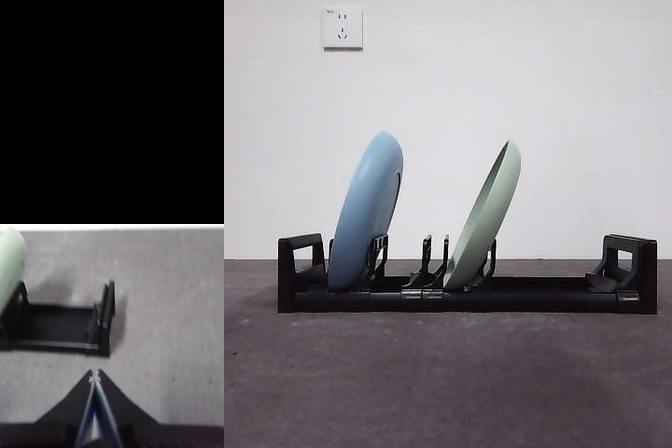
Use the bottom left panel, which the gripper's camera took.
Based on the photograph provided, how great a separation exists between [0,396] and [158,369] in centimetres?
24.6

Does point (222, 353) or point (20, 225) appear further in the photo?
point (20, 225)

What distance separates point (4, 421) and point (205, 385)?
0.293m

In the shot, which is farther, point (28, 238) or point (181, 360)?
point (28, 238)

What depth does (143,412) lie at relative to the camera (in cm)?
9.0

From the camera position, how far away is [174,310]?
19.21 inches

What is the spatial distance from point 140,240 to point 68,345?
0.424m

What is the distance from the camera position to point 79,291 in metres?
0.540

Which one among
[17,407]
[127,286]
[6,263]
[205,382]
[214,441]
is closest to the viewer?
[214,441]

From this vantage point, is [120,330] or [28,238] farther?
[28,238]

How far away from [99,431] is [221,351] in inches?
13.88

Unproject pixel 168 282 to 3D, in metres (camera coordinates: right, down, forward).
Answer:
(0.125, -0.119, 0.551)

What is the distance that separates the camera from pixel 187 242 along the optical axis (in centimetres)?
66.7

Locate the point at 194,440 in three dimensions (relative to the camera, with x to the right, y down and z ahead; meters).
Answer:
(0.018, 0.023, 0.056)

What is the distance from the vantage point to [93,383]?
0.112 meters

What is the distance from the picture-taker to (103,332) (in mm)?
371

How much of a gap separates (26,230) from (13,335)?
0.476 meters

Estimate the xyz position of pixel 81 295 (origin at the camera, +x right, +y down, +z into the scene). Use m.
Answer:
(-0.067, -0.088, 0.531)

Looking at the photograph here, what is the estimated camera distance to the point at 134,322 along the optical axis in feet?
1.544

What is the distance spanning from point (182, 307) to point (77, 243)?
1.203ft

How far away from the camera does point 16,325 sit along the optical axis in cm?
44.9

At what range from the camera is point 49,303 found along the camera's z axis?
51.6cm

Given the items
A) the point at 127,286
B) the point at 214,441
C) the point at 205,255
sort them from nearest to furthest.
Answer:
1. the point at 214,441
2. the point at 127,286
3. the point at 205,255
